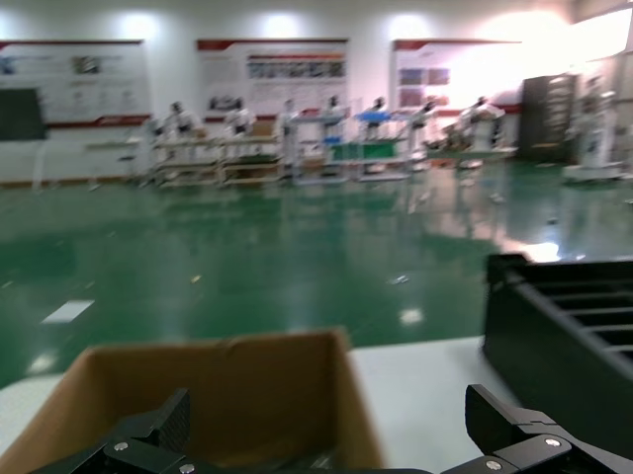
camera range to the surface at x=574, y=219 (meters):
3.93
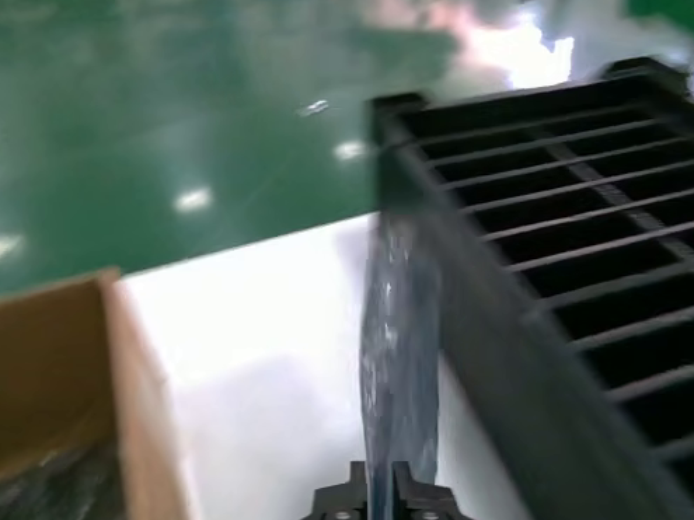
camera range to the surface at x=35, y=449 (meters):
0.41
